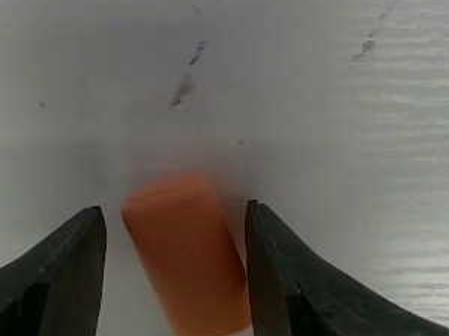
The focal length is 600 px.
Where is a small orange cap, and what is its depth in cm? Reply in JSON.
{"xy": [189, 266], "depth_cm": 14.4}
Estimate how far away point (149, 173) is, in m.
0.154
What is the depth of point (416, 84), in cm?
13.9
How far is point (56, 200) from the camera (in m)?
0.160
